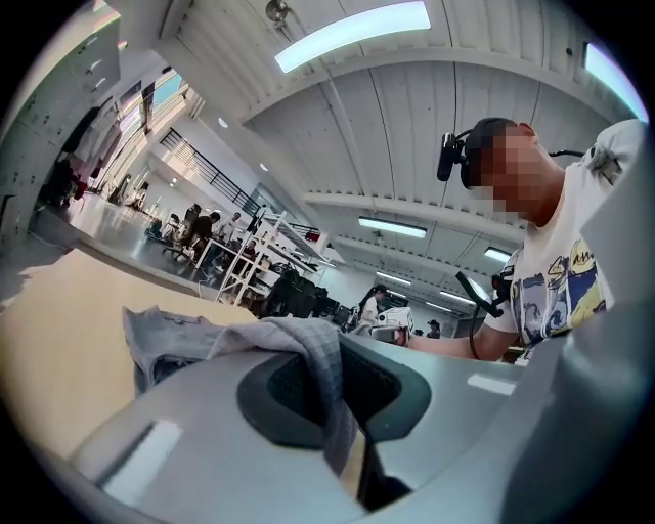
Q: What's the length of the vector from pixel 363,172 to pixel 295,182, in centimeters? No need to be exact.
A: 151
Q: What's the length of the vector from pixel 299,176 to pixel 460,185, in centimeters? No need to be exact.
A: 272
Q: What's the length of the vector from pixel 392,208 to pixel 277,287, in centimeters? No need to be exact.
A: 208
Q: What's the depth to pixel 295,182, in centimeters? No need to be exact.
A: 297
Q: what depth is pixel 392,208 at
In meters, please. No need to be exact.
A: 2.24
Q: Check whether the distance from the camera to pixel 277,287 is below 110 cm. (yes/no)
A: No.
